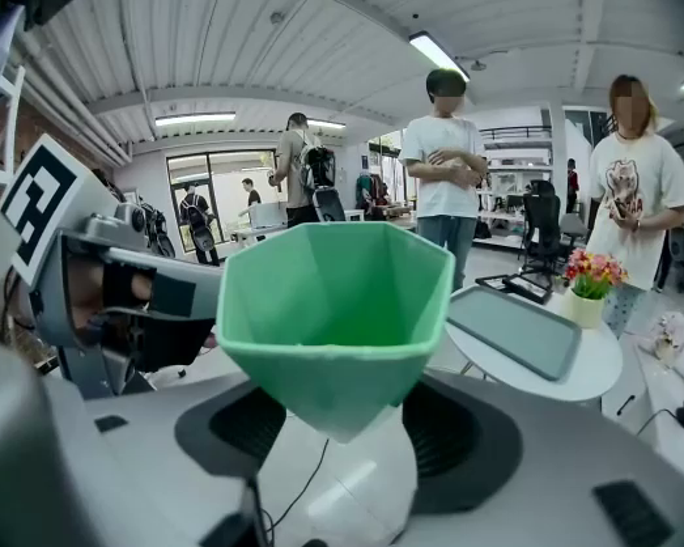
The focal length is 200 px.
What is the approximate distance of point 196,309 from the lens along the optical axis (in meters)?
0.096

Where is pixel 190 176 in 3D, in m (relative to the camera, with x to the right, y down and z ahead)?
(-3.341, -2.142, 3.455)

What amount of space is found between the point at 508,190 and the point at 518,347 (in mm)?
3414

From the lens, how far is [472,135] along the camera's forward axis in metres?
0.827

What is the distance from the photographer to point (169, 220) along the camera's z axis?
3.344 meters

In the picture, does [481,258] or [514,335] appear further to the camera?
[481,258]

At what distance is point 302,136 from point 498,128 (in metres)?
4.071

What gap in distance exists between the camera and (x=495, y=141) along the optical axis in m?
2.420

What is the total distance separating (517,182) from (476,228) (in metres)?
1.052

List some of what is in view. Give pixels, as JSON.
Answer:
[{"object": "cup", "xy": [322, 309]}]

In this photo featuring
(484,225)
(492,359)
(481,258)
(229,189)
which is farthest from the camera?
(229,189)

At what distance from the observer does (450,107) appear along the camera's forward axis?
795 millimetres

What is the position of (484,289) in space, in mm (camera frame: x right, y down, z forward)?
(453, 53, 551)

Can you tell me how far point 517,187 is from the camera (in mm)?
2342

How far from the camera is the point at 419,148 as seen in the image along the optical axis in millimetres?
907

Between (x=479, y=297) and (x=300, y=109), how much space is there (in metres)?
4.003

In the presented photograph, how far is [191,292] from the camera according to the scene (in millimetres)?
93

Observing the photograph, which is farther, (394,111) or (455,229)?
(394,111)
